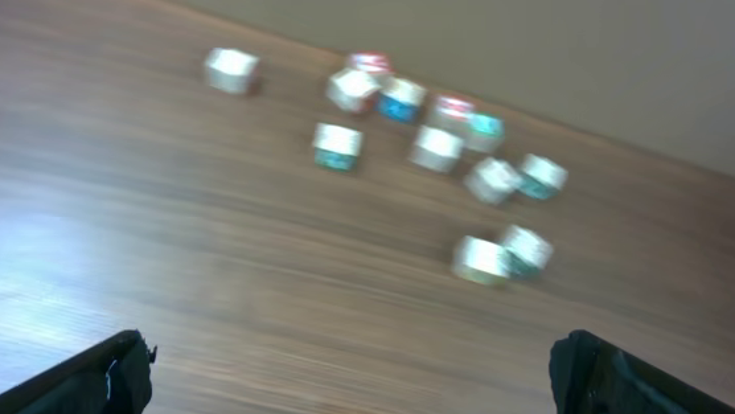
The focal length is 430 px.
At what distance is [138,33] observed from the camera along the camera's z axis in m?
0.457

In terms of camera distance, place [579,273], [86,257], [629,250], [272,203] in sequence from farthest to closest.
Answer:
[629,250] → [579,273] → [272,203] → [86,257]

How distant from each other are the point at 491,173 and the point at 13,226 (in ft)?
1.401

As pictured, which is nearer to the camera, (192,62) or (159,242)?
(159,242)

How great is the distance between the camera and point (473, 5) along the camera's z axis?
17.35 inches

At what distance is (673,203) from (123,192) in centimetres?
60.6

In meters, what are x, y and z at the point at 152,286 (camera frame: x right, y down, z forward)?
(-0.172, 0.064, 0.340)

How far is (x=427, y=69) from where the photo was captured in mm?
519

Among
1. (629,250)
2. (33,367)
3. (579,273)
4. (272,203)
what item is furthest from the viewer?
(629,250)

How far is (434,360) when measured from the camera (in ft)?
1.200

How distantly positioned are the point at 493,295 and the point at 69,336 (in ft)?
1.155

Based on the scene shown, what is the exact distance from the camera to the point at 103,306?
324mm

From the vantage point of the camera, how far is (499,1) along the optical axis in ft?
1.418

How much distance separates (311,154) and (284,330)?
17.7 cm

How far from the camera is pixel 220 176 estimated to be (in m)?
0.400

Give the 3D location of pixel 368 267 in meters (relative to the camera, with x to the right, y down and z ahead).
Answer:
(0.000, 0.055, 0.392)

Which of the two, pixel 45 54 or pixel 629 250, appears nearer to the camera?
pixel 45 54

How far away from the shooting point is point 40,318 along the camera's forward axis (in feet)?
1.019

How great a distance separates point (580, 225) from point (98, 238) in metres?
0.472

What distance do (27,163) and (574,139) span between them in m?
0.582

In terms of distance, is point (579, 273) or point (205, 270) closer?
point (205, 270)

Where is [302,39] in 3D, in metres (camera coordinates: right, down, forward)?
(-0.079, -0.201, 0.510)

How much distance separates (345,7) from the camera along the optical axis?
466mm
